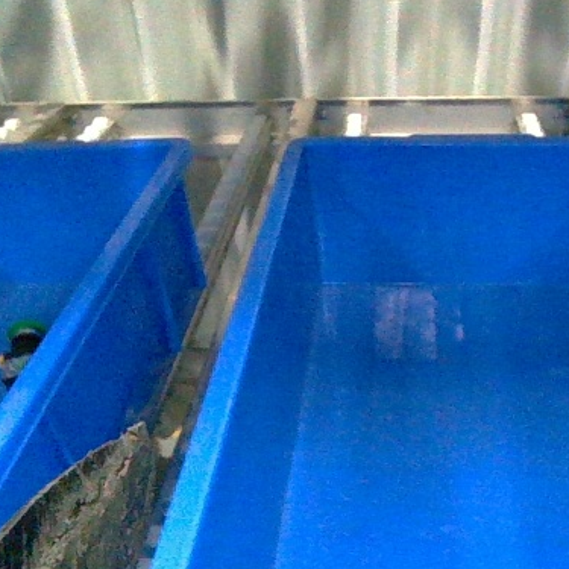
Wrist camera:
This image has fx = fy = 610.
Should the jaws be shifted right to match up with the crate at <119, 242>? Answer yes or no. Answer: No
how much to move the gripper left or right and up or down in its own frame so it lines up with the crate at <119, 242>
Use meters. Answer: Move the gripper 0.193 m left and 0.124 m down.
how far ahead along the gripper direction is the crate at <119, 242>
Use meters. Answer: About 0.381 m, forward only.
